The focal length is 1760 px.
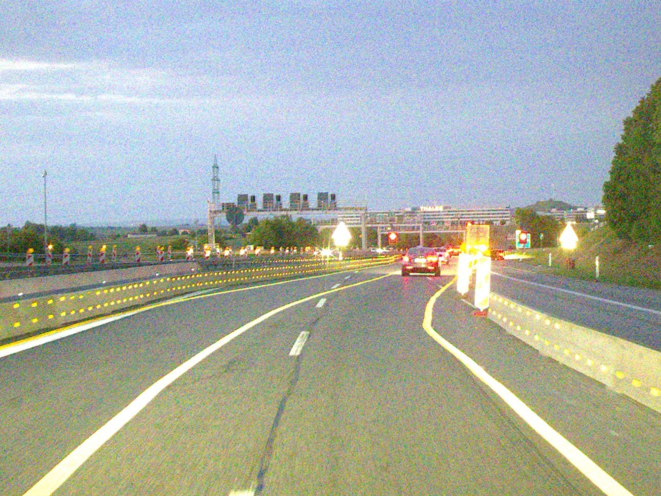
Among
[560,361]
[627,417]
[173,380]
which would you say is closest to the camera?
[627,417]

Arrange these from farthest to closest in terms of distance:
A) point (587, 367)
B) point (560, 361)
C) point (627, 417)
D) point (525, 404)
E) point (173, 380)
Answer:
point (560, 361)
point (587, 367)
point (173, 380)
point (525, 404)
point (627, 417)

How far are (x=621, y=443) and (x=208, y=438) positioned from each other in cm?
315

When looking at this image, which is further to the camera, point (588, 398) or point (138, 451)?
point (588, 398)

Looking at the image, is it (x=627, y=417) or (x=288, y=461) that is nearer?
(x=288, y=461)

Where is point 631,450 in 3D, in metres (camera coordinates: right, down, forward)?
(2.22, 1.48, 12.96)

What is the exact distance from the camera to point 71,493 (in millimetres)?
10535

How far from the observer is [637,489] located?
1097cm

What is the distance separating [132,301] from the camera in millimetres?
38033

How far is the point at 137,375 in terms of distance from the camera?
1955 cm

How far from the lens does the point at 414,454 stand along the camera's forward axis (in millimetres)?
12585

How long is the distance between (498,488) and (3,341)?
593 inches

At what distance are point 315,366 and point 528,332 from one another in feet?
27.5

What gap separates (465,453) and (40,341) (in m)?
14.3

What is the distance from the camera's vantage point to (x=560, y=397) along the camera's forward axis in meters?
17.3

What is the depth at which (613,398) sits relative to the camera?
17394 mm

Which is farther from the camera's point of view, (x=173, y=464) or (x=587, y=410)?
(x=587, y=410)

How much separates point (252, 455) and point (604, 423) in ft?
12.5

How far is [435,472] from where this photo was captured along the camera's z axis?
11.7 meters

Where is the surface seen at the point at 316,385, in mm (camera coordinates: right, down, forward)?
(-144, 1441, 18480)

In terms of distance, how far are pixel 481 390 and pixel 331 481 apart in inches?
284

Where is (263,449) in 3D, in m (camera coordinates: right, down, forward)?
(-0.49, 1.46, 12.86)

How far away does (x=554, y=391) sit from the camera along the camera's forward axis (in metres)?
18.1
